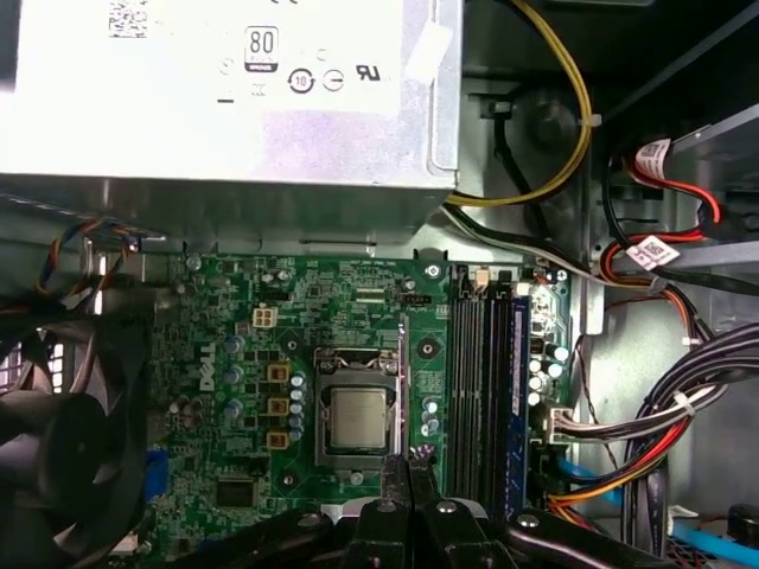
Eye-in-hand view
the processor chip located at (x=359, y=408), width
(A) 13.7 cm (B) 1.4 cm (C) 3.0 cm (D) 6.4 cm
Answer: C
